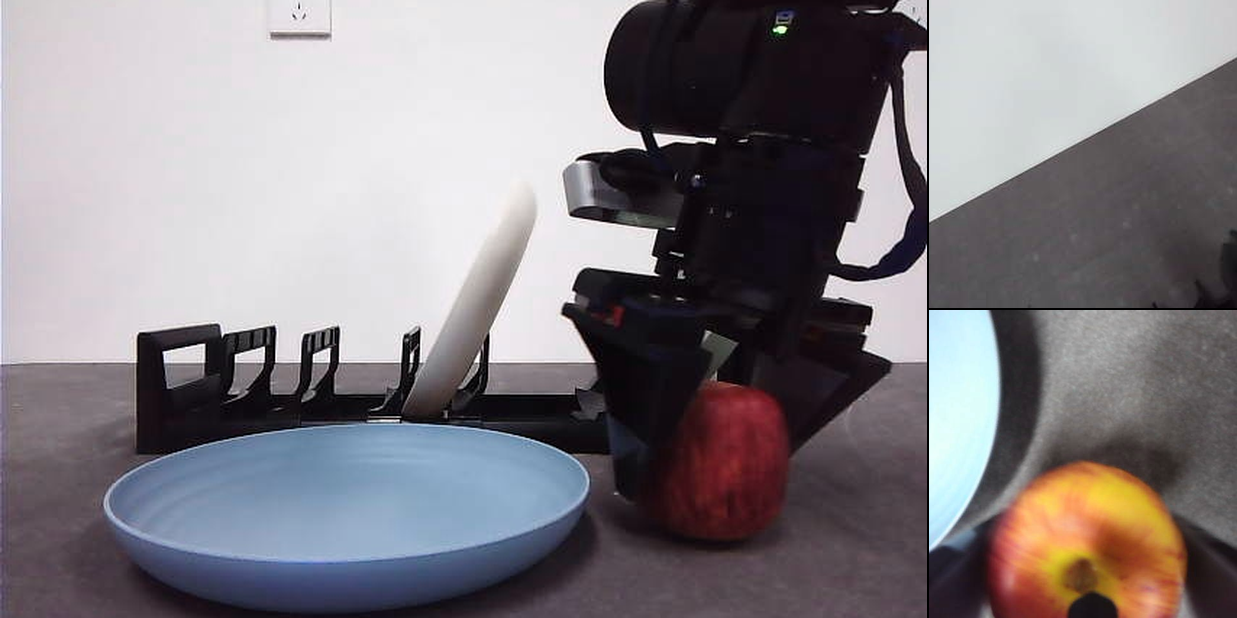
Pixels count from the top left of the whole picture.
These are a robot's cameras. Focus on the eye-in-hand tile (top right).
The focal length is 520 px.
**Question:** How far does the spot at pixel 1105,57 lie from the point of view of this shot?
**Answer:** About 88.5 cm.

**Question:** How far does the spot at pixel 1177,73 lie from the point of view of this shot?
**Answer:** About 94.1 cm.

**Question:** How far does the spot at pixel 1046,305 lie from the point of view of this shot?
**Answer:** About 71.7 cm.

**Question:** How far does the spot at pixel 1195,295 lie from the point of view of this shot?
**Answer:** About 64.7 cm.

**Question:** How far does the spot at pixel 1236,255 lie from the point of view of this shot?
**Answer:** About 12.6 cm.

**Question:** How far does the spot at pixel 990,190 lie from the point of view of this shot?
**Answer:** About 94.8 cm.

